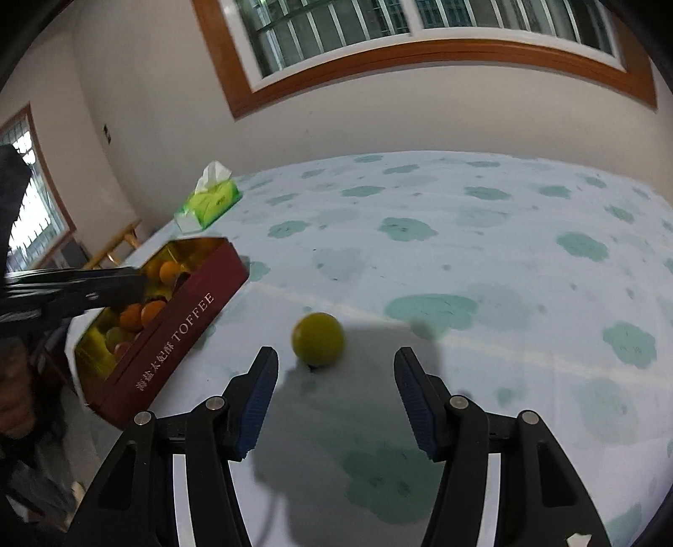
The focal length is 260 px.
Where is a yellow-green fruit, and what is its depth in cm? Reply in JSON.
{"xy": [318, 338], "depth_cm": 15.8}
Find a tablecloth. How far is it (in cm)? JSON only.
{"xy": [483, 261], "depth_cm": 20.4}
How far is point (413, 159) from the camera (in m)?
0.449
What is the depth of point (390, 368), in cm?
15.9
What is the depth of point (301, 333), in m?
0.161
